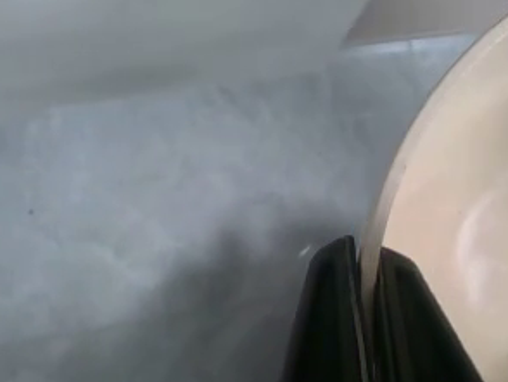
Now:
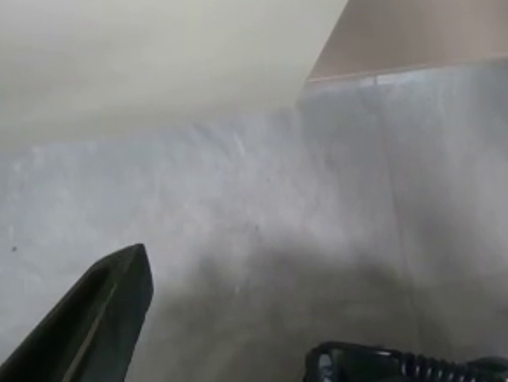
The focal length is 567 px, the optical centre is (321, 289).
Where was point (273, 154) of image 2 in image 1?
[300, 122]
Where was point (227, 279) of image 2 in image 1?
[248, 251]
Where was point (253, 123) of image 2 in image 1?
[279, 88]
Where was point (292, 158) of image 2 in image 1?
[319, 126]
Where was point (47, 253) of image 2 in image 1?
[64, 219]
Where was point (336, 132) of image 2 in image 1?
[366, 99]
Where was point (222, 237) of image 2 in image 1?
[243, 208]
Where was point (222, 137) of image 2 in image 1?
[246, 102]
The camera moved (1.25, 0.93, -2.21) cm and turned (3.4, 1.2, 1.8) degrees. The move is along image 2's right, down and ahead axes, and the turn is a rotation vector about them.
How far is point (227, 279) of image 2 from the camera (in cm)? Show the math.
Same point in image 1: (248, 251)
Lens distortion: small
Corrected for the turn = (248, 251) rotated by (-3.4, -1.2, -1.8) degrees = (235, 287)
Shift in x = 235 - 227 = 8 px, too small to triangulate
Depth ~ 65.3 cm
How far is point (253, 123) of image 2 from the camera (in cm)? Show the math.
Same point in image 1: (279, 88)
Lens distortion: small
Corrected for the turn = (279, 88) rotated by (-3.4, -1.2, -1.8) degrees = (262, 126)
Shift in x = 262 - 253 = 9 px, too small to triangulate
Depth ~ 62.9 cm
